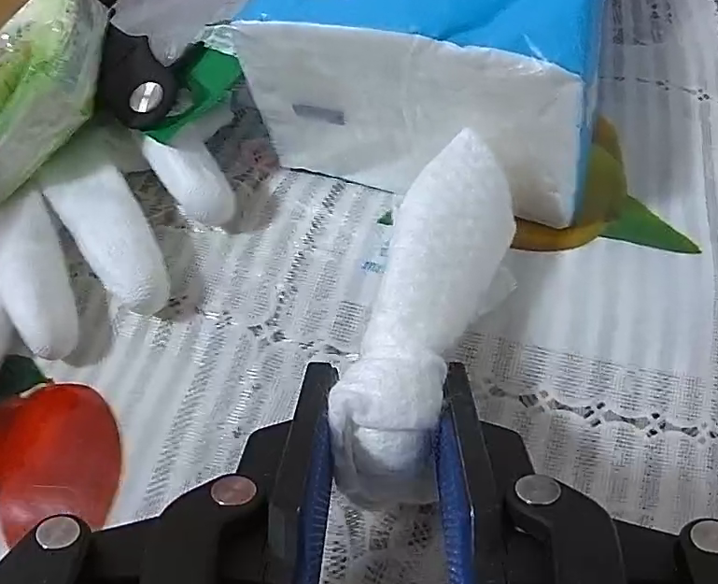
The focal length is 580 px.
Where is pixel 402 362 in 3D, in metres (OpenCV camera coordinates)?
(0.008, 0.012, 0.101)

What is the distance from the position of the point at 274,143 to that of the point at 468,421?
4.13 inches

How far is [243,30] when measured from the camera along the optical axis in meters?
0.129

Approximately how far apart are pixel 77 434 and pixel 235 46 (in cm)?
11.0

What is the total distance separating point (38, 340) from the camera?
14.1cm

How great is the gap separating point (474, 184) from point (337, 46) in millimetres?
45

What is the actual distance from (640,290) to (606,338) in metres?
0.018

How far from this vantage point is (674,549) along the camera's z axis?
67 mm

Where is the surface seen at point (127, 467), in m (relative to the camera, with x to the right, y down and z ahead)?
(-0.058, 0.045, 0.132)

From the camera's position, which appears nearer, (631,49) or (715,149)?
(715,149)

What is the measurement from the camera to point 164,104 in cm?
15.6

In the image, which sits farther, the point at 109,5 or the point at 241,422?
the point at 109,5

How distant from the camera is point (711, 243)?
138mm

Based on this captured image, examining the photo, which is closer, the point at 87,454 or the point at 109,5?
the point at 87,454

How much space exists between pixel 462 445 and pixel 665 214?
10.1 cm

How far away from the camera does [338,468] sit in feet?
0.338

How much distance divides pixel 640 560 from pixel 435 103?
0.338 ft

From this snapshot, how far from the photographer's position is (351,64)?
127 mm

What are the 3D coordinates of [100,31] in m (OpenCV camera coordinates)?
(-0.090, -0.086, 0.167)

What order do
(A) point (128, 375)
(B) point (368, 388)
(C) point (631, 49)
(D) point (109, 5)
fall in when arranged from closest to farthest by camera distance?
1. (B) point (368, 388)
2. (A) point (128, 375)
3. (C) point (631, 49)
4. (D) point (109, 5)

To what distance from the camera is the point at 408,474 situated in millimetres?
100

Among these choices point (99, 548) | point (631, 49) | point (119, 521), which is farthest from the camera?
point (631, 49)

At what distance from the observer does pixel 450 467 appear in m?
0.089
